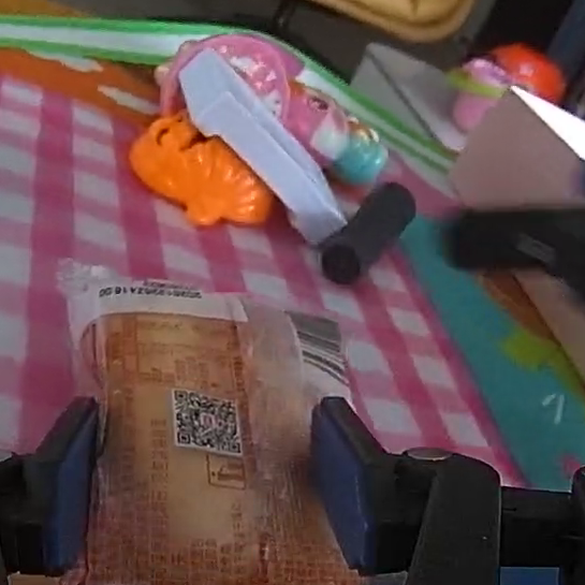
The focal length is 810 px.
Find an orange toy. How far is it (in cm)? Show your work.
Pixel: (192, 171)
Edge pixels: (145, 131), (259, 224)
Apparent size = √((259 − 145)² + (224 − 131)²) = 147 px
Real size ≈ 5.5 cm
Distance = focal length × real size / apparent size = 810 × 5.5 / 147 = 30.3 cm
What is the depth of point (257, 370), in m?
0.152
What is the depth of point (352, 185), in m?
0.372
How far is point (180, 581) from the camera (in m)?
0.122
